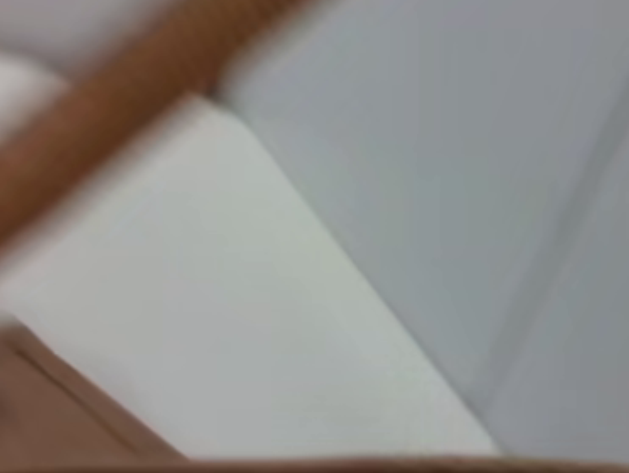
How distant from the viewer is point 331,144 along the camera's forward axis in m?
0.671

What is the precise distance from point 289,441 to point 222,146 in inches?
12.35

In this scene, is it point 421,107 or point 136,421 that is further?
point 421,107

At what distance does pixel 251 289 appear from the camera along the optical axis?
0.546 meters

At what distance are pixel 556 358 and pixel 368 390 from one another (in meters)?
0.090

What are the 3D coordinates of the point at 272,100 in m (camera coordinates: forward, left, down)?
(0.748, 0.031, -0.099)

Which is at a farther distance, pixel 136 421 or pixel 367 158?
pixel 367 158

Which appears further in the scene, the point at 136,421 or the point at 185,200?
the point at 185,200

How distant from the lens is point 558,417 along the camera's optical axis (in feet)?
1.597

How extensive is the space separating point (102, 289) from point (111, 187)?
11.3 cm

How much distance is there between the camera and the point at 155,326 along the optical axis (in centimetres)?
47.6

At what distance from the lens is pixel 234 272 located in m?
0.554

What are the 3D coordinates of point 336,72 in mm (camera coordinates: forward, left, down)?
(675, -15, -109)

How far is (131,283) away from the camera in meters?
0.499

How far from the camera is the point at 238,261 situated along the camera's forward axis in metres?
0.568

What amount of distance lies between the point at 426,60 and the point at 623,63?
5.78 inches

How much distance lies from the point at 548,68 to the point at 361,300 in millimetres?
169

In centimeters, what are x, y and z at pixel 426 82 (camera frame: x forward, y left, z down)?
(58.9, -6.4, -8.8)

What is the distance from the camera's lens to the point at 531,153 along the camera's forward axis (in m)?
0.511

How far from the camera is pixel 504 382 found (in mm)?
512

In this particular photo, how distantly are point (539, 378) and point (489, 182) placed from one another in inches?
4.16
